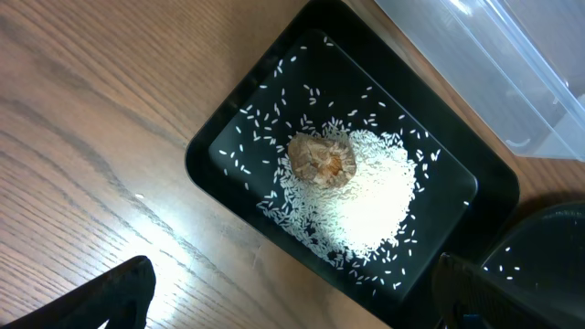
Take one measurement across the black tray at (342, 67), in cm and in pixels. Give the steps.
Real span ~ 28.9 cm
Edge pixels: (246, 76), (479, 257)
Apparent span = sqrt((479 - 246)**2 + (257 - 76)**2) = 295 px
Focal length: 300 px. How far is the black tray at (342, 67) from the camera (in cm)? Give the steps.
Depth = focal length * real span / apparent span = 300 * 28.9 / 295 = 29.4 cm
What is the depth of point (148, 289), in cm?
9.2
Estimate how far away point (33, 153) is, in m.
0.233
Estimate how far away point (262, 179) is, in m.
0.269
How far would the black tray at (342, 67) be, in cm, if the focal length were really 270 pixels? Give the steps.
Depth = focal length * real span / apparent span = 270 * 28.9 / 295 = 26.5 cm
